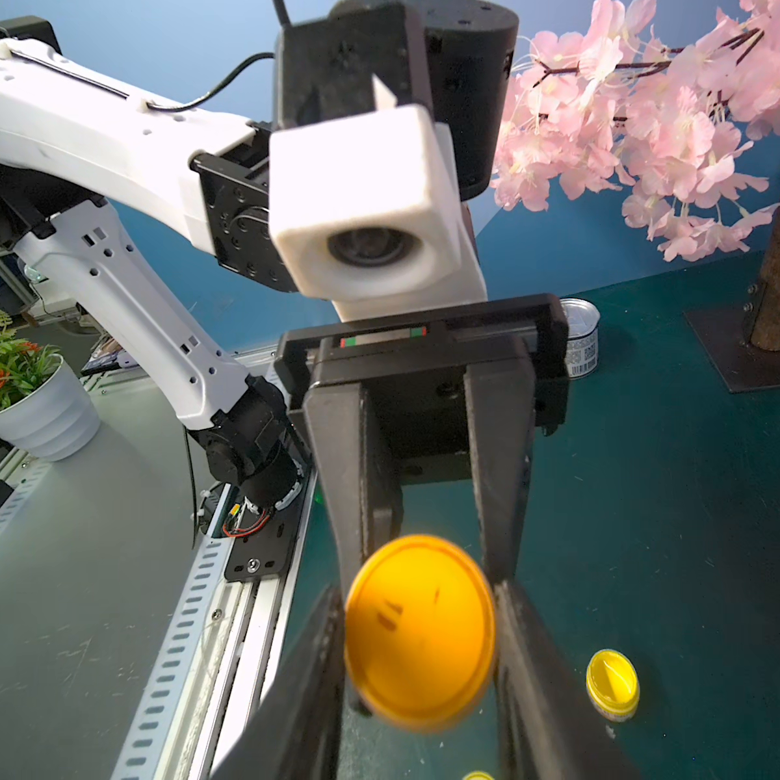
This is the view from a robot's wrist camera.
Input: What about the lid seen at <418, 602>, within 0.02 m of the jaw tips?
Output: Yes.
